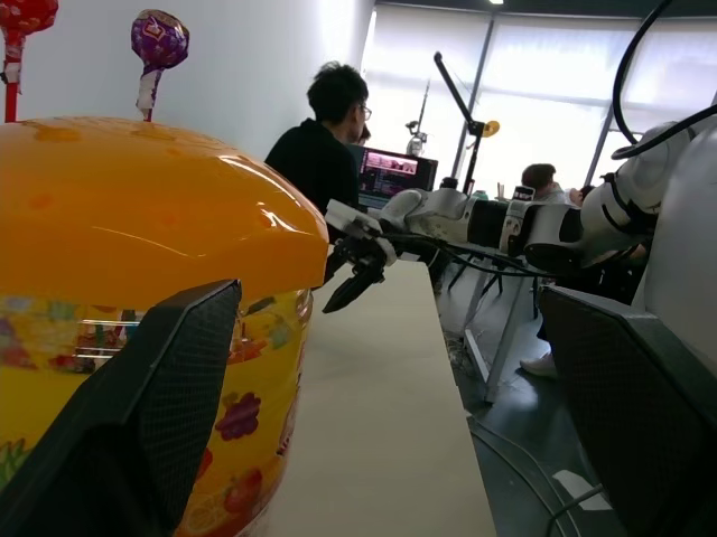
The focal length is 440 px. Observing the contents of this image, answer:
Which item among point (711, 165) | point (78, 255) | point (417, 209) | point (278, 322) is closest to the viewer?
point (78, 255)

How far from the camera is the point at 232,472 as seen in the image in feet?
0.497

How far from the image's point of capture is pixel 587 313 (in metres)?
0.081

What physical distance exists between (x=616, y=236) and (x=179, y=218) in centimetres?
39.6

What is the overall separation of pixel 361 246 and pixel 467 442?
0.714 feet

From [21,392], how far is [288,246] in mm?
80

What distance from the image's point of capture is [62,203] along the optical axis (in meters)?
0.107

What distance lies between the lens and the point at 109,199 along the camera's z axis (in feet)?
0.366

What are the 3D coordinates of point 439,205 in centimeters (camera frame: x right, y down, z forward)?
(9.3, -7.4, 50.0)

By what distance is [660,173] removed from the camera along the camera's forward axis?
347mm

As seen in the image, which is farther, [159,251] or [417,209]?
[417,209]

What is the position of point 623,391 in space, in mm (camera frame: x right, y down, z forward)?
(42, 19, 69)

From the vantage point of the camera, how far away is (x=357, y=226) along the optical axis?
0.470m

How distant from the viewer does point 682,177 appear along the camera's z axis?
0.314m

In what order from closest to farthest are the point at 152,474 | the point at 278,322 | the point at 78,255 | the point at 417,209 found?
the point at 152,474 → the point at 78,255 → the point at 278,322 → the point at 417,209

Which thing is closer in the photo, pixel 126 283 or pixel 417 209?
pixel 126 283

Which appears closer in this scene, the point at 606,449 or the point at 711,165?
the point at 606,449

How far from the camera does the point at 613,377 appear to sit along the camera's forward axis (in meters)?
0.071

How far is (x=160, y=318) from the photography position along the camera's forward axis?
0.072m

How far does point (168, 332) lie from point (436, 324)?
1.940 feet

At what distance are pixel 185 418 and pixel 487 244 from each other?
1.497 ft

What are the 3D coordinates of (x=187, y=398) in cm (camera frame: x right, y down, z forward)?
(-2.8, 2.1, 7.2)

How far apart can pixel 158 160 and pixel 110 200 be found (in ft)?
0.080
